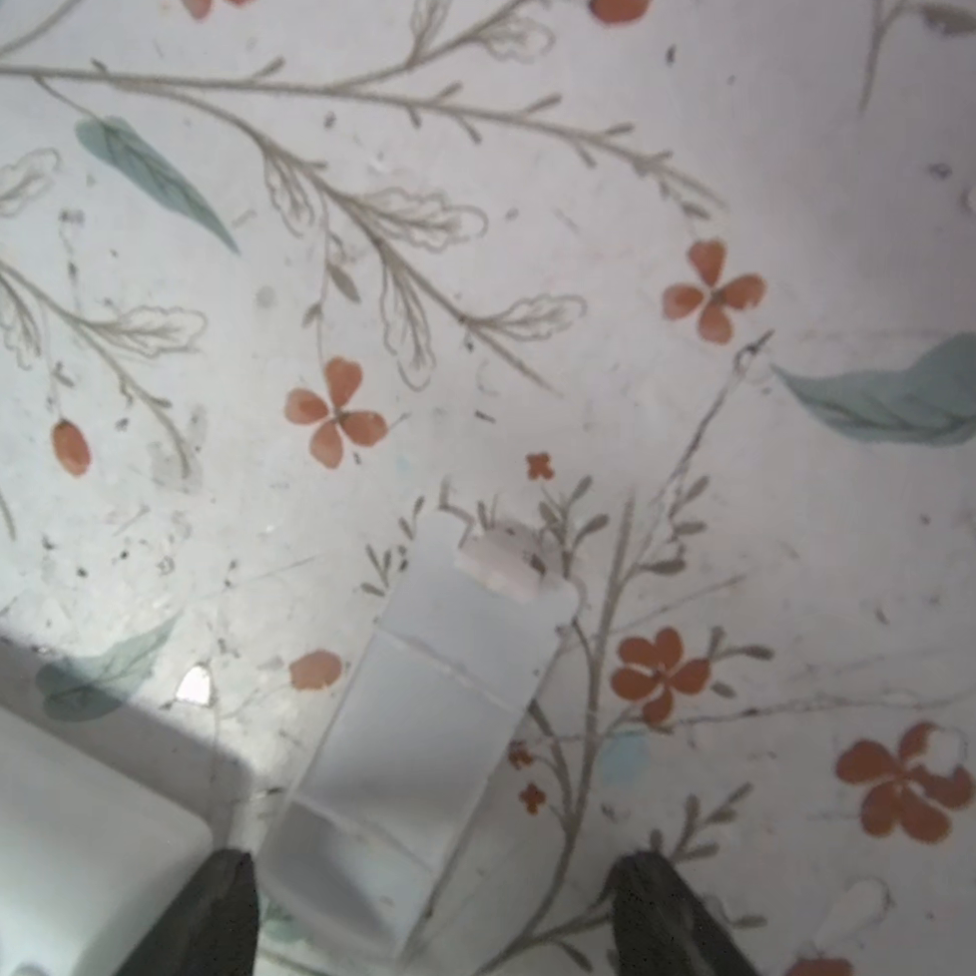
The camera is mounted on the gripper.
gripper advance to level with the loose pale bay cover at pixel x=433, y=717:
1.4 centimetres
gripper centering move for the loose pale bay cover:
0.1 centimetres to the right and 1.7 centimetres up
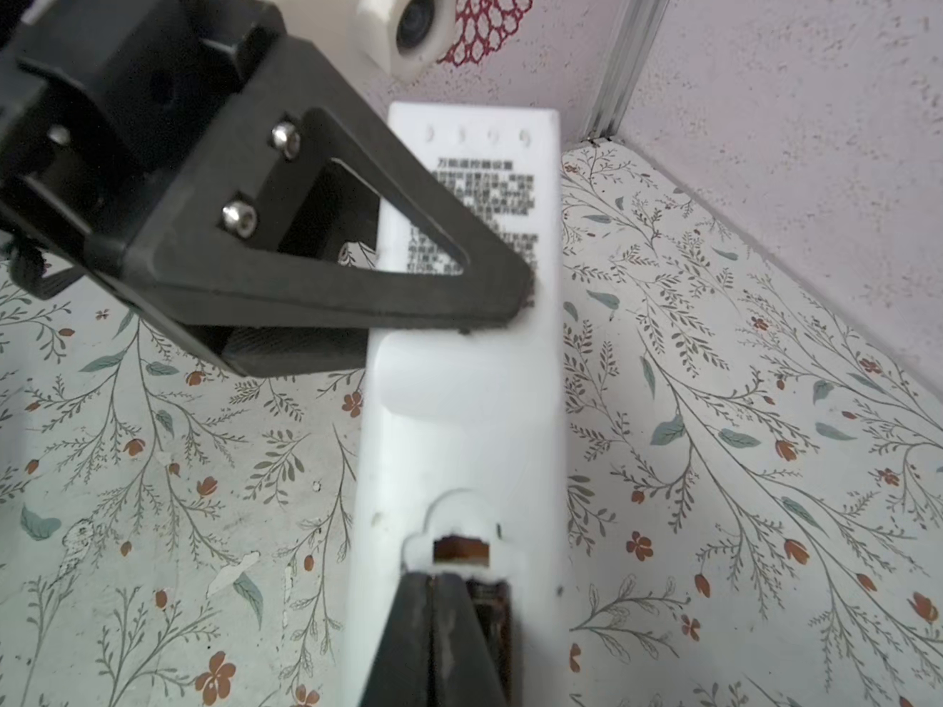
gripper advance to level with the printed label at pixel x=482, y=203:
6.3 centimetres
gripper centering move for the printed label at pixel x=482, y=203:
1.5 centimetres to the right and 5.9 centimetres up
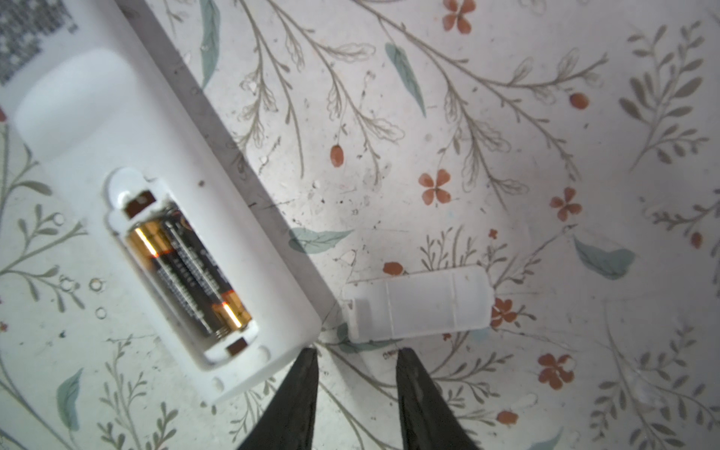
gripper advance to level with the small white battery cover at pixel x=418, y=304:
1.9 centimetres
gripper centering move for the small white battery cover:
2.7 centimetres to the right and 0.8 centimetres up
